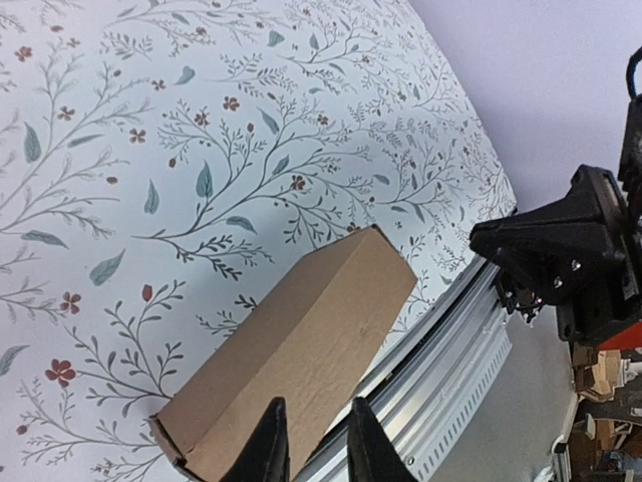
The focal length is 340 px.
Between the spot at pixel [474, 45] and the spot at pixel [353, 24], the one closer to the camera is the spot at pixel [353, 24].
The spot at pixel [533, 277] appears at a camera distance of 17.9 centimetres.
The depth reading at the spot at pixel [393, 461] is 6.0 centimetres.
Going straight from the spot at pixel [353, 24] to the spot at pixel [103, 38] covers 36.0 centimetres.
